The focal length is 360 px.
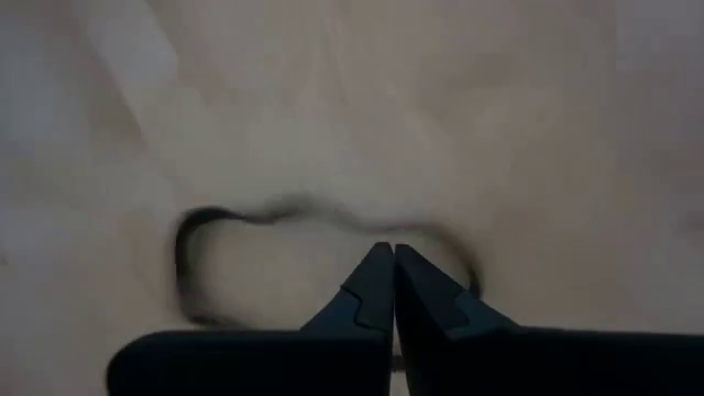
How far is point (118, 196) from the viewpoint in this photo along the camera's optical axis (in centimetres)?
20.2

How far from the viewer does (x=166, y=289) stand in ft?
0.612

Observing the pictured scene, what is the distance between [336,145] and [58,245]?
0.182 metres

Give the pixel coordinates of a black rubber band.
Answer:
(220,224)

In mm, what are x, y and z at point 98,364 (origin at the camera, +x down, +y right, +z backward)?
(91, -142, -195)

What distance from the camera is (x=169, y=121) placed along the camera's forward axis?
0.643 feet

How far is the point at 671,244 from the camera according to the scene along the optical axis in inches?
5.03

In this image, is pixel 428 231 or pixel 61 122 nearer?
pixel 428 231

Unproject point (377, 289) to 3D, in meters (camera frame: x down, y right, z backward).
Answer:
(0.019, 0.005, -0.074)

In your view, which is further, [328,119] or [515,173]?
[328,119]

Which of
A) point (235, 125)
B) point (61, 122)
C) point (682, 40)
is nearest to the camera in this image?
point (682, 40)

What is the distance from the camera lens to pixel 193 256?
0.603ft

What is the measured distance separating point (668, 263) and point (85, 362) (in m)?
0.282

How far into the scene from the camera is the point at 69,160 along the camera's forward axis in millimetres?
215

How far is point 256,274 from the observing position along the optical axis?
0.173 m

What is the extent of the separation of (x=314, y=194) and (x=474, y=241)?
2.93 inches

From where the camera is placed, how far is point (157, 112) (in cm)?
19.9

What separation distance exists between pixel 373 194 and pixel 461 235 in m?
0.042
